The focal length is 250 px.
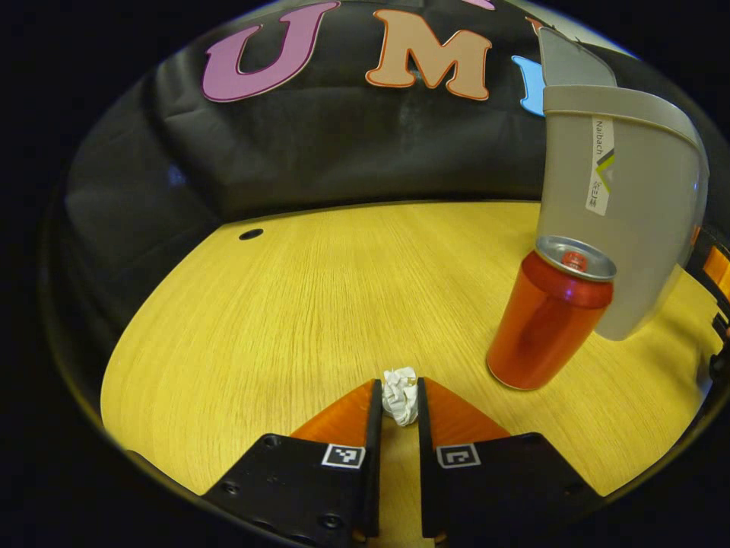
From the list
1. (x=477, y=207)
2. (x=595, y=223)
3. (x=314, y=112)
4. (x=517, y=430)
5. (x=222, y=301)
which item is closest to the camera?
(x=517, y=430)

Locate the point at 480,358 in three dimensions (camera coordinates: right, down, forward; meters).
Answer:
(0.087, 0.074, 0.161)

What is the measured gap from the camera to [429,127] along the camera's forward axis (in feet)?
1.352

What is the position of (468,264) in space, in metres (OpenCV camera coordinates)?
(0.130, -0.015, 0.285)

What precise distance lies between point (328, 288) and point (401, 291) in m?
0.076

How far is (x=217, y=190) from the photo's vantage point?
440 millimetres

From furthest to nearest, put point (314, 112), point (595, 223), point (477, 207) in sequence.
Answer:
point (477, 207)
point (314, 112)
point (595, 223)

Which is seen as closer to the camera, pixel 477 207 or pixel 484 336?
pixel 484 336

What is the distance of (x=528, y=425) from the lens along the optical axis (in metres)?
0.102

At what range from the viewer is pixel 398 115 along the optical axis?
386 millimetres

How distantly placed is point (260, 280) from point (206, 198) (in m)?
0.359

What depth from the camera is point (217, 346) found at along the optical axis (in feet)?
0.617

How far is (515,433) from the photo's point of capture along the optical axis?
0.099m

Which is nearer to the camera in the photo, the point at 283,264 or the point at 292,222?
the point at 283,264

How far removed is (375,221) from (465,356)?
336mm

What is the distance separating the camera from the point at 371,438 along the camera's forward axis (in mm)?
75

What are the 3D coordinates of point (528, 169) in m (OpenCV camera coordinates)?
(0.396, -0.309, 0.457)

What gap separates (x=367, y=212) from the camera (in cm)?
49.2

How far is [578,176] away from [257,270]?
405 mm

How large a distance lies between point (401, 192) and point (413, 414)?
503mm

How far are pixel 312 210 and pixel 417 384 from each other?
502 millimetres

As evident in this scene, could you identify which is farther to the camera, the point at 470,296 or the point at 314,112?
the point at 314,112

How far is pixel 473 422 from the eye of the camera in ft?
0.255
